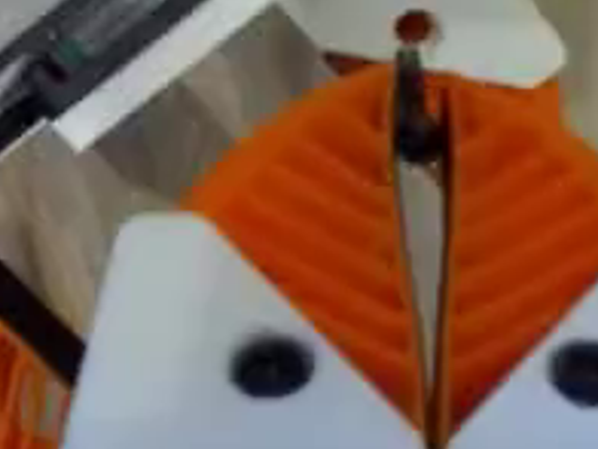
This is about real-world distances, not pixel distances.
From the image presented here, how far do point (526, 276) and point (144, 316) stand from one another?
0.148 ft

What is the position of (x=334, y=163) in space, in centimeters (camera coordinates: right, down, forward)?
(0.5, -0.8, 15.3)

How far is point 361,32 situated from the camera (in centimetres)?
22.2

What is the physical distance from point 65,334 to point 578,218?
163 millimetres

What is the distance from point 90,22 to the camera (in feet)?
0.68

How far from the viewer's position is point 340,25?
0.725 ft

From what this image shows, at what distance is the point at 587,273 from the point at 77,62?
11.1cm

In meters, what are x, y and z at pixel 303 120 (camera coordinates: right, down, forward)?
(0.001, -0.015, 0.162)

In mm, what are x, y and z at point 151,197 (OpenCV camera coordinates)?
(-57, -11, 445)

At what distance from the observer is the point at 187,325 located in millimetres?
131

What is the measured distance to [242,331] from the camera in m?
0.13

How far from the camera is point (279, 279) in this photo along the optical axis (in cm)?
13.9

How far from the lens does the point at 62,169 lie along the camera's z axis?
44.2 centimetres

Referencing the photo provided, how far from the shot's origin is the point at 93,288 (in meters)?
0.47

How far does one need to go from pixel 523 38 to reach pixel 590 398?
4.72 inches

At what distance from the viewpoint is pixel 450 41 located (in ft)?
0.73
